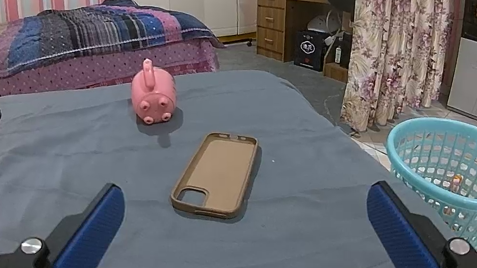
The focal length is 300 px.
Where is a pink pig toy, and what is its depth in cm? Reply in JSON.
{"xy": [153, 94], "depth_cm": 44.4}
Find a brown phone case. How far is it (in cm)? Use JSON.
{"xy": [217, 174], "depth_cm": 34.9}
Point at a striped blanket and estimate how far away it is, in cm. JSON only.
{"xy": [50, 41], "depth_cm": 110.4}
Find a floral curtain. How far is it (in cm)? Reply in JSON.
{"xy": [398, 41], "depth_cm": 125.7}
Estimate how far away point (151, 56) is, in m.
1.35
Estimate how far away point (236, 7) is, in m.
3.16
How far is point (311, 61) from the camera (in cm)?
240.5
